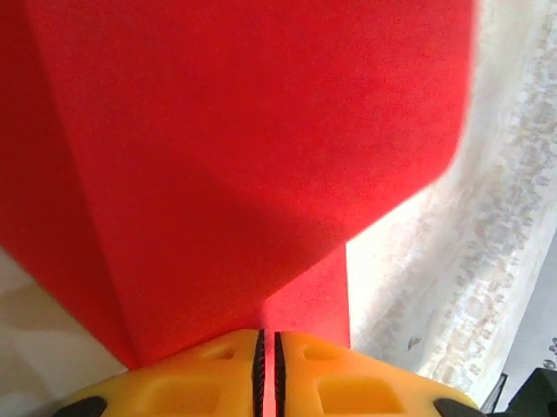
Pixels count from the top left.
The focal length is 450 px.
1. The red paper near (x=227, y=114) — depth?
approx. 7.0 cm
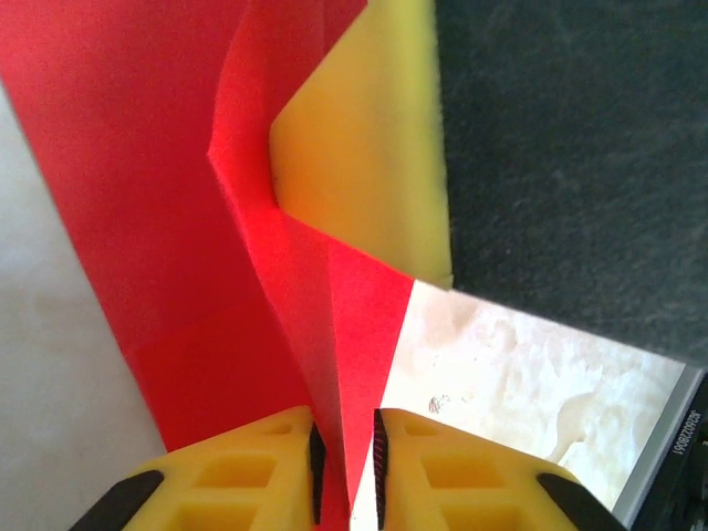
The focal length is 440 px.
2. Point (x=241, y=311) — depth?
approx. 10.4 cm
